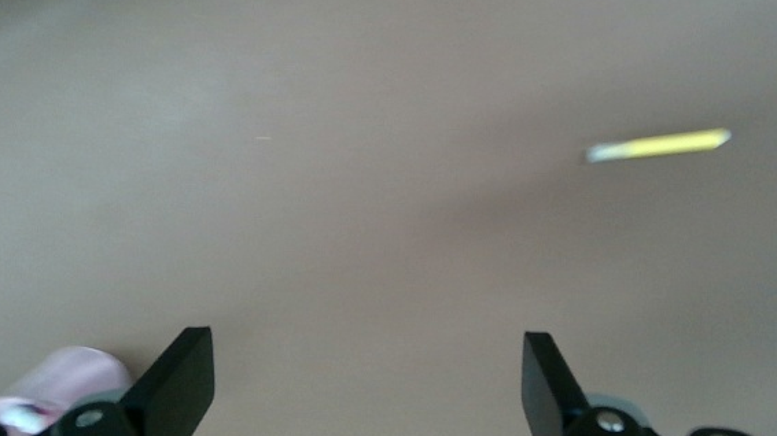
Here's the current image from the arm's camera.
**Question:** How do I reposition the tool tip sideways and up or down so it's aimed at the thin yellow pen?
**Answer:** Right by 10.4 inches, up by 0.8 inches.

**Question:** How much more forward travel do the fingers need to be level with the thin yellow pen?
**Answer:** 14.3 inches.

